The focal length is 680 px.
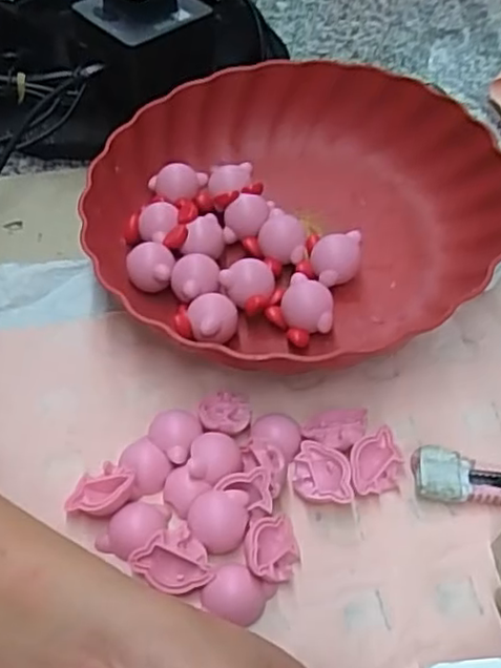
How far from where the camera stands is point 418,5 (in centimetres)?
70.9

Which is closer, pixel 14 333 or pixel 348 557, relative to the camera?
pixel 348 557

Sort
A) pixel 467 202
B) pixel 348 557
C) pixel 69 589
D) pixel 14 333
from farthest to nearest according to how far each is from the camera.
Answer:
pixel 467 202 → pixel 14 333 → pixel 348 557 → pixel 69 589

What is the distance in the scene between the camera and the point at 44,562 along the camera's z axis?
256 mm

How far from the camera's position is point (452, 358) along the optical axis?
41.1 cm

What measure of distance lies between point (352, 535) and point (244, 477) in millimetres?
62

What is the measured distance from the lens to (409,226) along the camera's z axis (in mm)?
457

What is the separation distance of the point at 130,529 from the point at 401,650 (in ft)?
0.438

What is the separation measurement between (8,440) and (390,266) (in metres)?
0.252

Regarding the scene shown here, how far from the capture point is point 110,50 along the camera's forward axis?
1.616ft

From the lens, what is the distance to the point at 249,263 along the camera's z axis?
0.408m

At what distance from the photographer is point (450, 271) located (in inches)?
16.70

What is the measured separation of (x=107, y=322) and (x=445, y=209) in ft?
0.750

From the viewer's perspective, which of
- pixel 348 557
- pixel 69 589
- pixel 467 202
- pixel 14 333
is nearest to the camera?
pixel 69 589

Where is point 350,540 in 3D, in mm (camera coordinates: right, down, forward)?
(49, 102, 333)

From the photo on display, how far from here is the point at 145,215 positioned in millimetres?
440

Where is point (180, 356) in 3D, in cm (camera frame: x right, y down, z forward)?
(-4.1, 1.3, 39.3)

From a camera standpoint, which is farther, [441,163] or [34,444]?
[441,163]

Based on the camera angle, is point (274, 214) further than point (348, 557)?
Yes

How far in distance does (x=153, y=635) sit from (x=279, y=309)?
0.214 m

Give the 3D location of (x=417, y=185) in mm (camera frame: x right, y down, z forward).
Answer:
(112, -99, 479)

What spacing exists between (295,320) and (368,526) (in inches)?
4.90

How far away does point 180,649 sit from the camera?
230 millimetres
